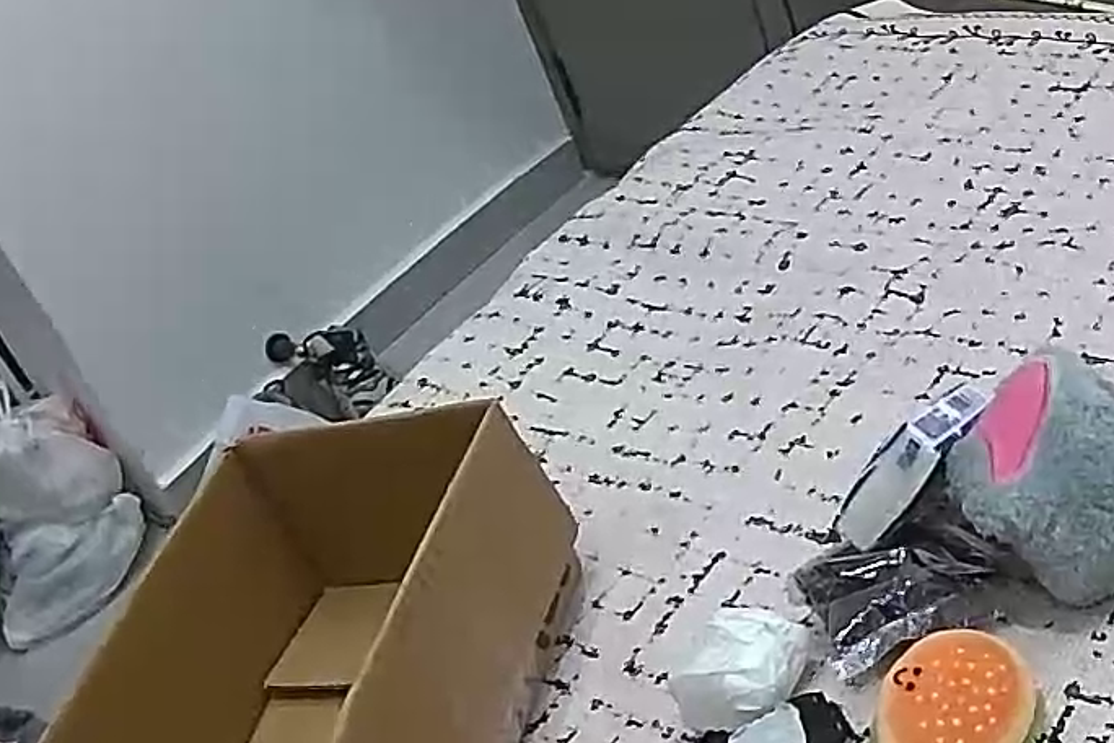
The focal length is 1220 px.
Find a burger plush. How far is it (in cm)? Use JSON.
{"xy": [958, 722], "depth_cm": 36.3}
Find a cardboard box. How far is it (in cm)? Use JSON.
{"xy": [315, 567], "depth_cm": 57.9}
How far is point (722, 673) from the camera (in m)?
0.428
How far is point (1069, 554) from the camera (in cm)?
38.1
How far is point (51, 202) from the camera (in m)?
1.321
